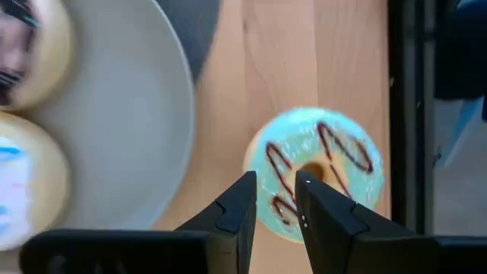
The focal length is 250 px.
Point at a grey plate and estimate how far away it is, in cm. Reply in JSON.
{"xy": [117, 119], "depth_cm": 14.7}
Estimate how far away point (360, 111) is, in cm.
16.1
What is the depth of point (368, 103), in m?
0.161
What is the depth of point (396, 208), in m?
0.165
